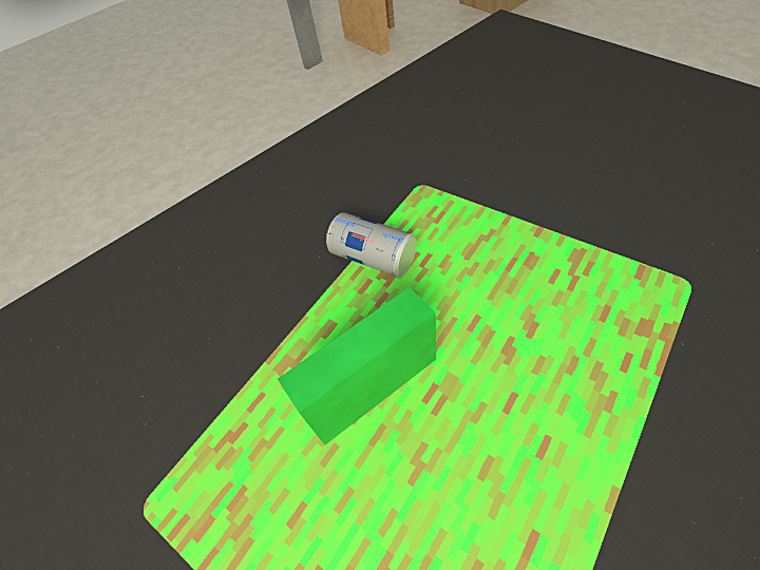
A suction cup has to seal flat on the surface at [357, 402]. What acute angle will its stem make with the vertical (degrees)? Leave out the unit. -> 90
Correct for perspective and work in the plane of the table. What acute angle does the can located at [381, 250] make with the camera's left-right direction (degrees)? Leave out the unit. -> 28
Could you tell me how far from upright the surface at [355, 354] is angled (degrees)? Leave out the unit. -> 90
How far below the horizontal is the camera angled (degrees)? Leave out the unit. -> 54
